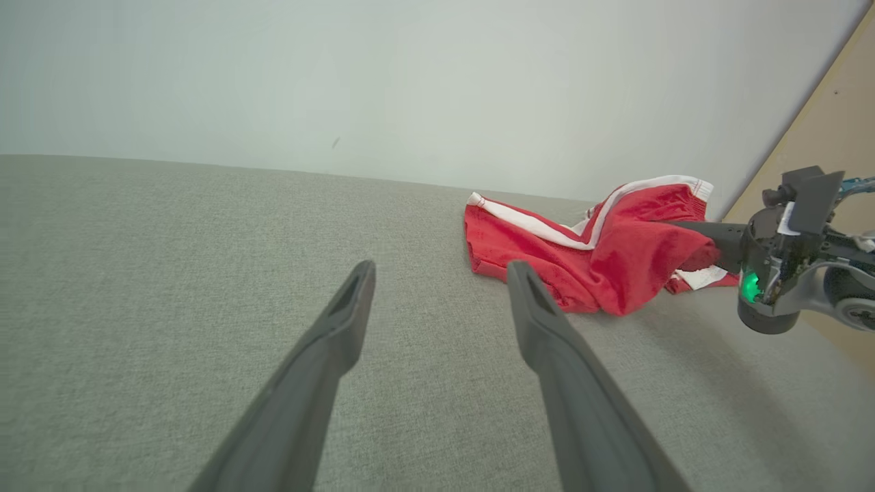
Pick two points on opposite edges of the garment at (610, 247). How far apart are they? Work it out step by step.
True span ≈ 19.5 cm
Opposite edges: (470, 260), (709, 239)
Apparent span = sqrt((709 - 470)^2 + (260 - 239)^2) = 240 px
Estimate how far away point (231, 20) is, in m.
0.393
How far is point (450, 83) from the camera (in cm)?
52.9
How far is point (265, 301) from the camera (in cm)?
22.5
